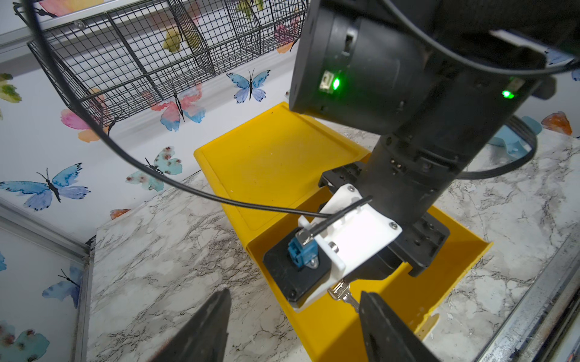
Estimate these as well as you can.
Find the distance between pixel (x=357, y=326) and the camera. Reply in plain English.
Somewhere near 26 centimeters.
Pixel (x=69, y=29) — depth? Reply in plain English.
Pixel (x=69, y=29) sits about 36 centimeters away.
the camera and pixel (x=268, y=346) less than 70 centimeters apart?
yes
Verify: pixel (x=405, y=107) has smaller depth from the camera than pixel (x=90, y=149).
yes
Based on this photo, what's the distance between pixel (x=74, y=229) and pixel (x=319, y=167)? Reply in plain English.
About 70 centimeters, straight-line.
